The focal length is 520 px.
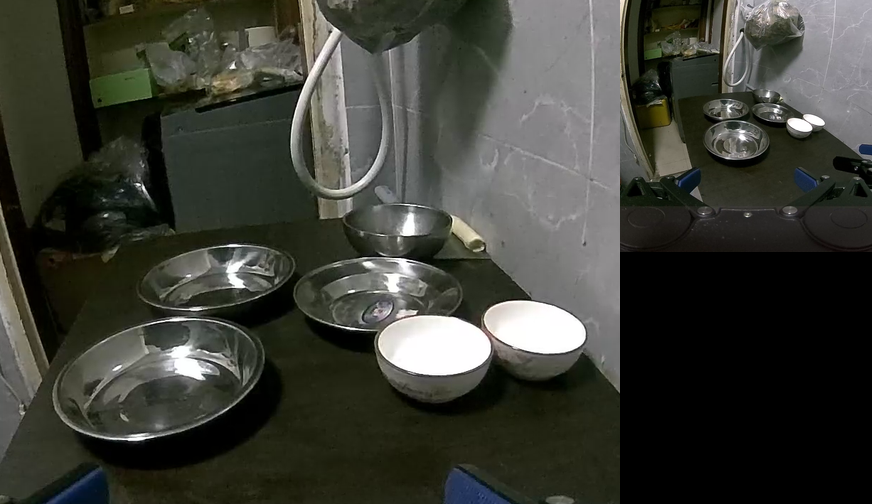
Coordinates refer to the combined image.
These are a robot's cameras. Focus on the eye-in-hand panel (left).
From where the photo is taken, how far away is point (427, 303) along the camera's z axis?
1.594 ft

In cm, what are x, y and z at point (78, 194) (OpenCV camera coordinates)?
(-83.3, -23.2, 179.5)

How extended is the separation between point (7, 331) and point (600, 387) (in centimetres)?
110.5

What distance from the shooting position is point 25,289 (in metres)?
1.067

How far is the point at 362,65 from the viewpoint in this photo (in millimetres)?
909

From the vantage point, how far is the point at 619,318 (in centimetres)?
34.9

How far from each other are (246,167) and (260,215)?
13.7 centimetres

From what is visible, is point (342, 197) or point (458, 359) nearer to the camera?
point (458, 359)

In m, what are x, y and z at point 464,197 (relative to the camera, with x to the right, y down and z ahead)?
(0.199, -0.074, 0.667)

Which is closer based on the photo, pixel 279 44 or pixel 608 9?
pixel 608 9

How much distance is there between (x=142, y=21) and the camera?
191.2cm

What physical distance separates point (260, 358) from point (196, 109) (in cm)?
102.5

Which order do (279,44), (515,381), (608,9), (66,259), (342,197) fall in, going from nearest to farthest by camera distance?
(608,9), (515,381), (342,197), (279,44), (66,259)

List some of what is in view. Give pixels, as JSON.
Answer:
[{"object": "steel bowl", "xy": [397, 229]}]

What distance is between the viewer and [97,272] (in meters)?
1.811

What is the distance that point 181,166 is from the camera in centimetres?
131.0

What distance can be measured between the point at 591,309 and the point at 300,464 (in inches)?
10.39

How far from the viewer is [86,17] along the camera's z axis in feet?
6.089
